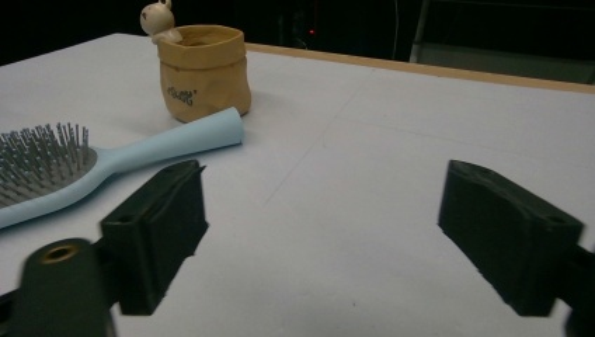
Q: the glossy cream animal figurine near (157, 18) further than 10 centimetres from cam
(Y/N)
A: Y
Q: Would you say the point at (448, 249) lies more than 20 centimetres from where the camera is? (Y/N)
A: N
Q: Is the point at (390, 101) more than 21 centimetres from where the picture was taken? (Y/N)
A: Y
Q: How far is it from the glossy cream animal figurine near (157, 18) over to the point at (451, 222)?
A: 26.0 centimetres
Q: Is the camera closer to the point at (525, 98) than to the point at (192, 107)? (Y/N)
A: N
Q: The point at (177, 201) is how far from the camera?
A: 7.6 centimetres
